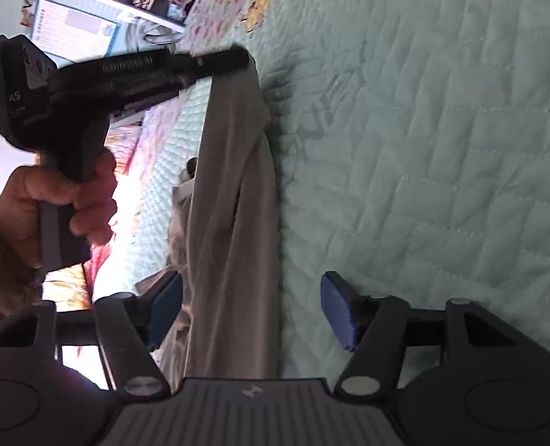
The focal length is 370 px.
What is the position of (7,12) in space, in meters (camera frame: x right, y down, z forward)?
(-1.832, -1.413, 1.707)

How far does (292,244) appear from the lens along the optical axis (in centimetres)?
20.8

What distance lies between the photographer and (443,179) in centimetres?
12.7

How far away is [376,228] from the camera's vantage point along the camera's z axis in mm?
154

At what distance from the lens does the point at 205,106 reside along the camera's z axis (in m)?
0.51

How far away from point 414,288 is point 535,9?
0.12m

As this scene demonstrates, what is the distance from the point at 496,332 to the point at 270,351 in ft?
0.43

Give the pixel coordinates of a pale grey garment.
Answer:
[234, 190]

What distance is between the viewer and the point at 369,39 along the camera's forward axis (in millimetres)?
192

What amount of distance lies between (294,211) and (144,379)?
0.16 meters

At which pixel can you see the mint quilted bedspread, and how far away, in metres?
[476,166], 0.115 metres

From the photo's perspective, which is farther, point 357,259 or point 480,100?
point 357,259

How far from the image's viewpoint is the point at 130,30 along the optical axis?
6.675 feet

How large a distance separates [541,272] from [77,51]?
2745mm

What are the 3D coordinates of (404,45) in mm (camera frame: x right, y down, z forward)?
(67, -89, 163)

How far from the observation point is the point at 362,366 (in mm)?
68

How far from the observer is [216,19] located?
70.8 cm

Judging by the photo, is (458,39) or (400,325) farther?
(458,39)

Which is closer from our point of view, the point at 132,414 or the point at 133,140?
the point at 132,414
